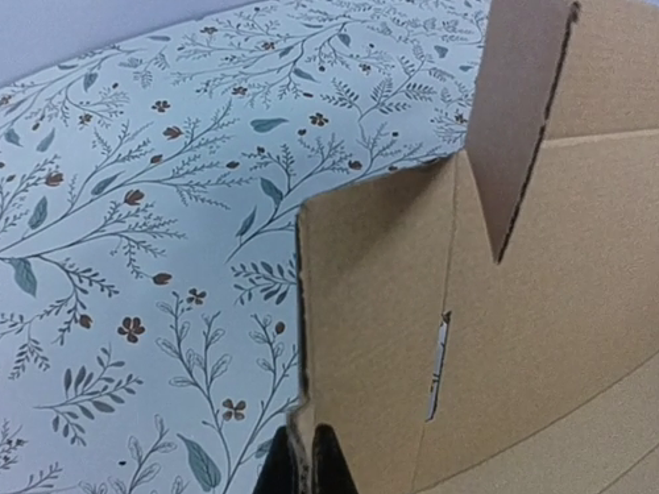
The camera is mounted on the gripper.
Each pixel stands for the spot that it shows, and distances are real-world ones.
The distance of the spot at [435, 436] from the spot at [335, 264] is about 124 mm.
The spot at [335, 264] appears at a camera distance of 116 mm.
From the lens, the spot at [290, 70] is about 423 mm away.
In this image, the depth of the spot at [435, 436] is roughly 193 mm.
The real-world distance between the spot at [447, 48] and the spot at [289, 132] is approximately 265 mm.
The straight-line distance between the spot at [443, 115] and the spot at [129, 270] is 314 mm.
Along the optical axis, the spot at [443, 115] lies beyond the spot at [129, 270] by 141 mm.
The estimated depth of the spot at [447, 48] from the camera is 498 mm.
